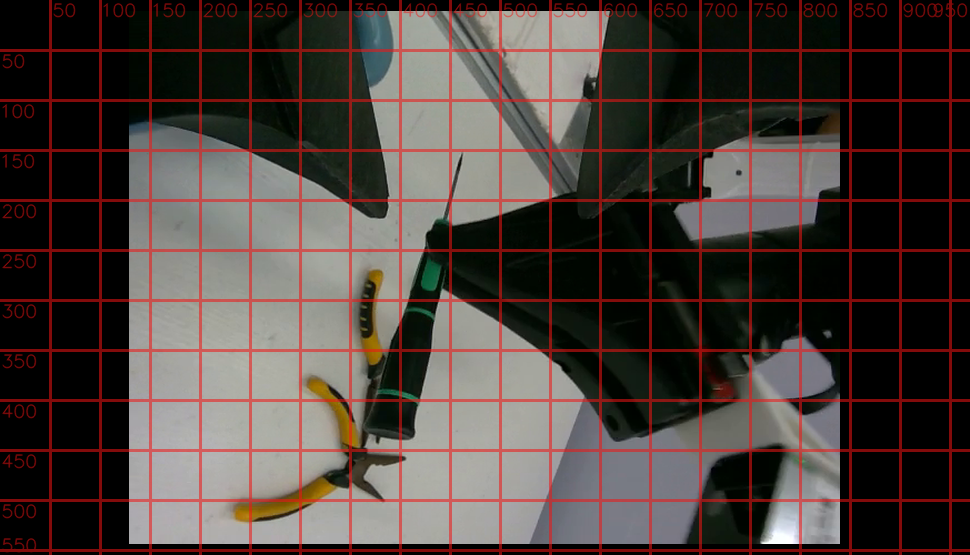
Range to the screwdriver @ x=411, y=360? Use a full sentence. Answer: The screwdriver @ x=411, y=360 sits 17.1 centimeters from the camera.
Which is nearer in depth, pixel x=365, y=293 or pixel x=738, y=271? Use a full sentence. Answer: Measured from the camera, the closer of pixel x=365, y=293 and pixel x=738, y=271 is pixel x=738, y=271.
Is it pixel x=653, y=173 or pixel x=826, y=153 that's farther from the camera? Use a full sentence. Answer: Measured from the camera, the farther of pixel x=653, y=173 and pixel x=826, y=153 is pixel x=826, y=153.
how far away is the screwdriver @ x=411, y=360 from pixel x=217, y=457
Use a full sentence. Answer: The 3D distance between pixel x=217, y=457 and the screwdriver @ x=411, y=360 comes to 23.1 centimeters.
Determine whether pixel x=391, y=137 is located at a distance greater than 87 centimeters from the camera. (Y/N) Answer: N
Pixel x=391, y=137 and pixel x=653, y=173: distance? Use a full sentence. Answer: The actual distance between pixel x=391, y=137 and pixel x=653, y=173 is close to 30.8 centimeters.
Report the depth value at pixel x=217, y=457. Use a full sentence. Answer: The range from the camera to pixel x=217, y=457 is 30.7 centimeters.
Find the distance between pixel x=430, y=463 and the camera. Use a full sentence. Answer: The distance from the camera to pixel x=430, y=463 is 47.3 centimeters.
